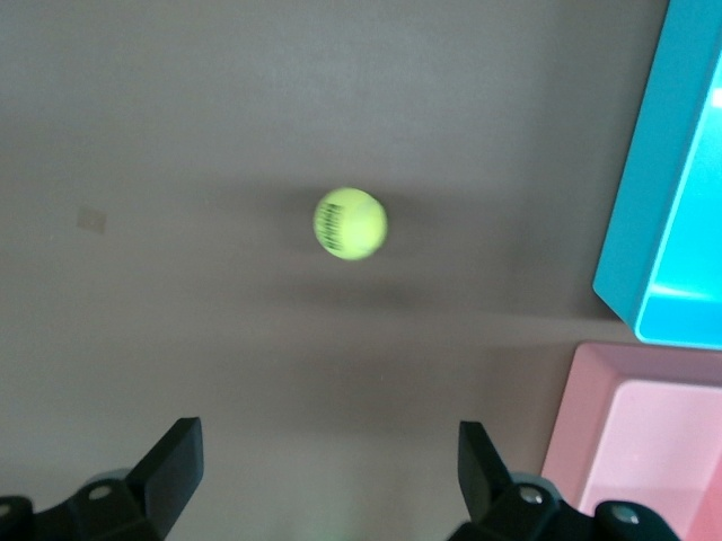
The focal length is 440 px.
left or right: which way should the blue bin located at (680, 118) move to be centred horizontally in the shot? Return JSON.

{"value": "left"}

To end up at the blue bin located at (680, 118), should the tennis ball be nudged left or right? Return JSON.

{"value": "right"}

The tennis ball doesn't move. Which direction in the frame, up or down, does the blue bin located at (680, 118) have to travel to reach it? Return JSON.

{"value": "down"}

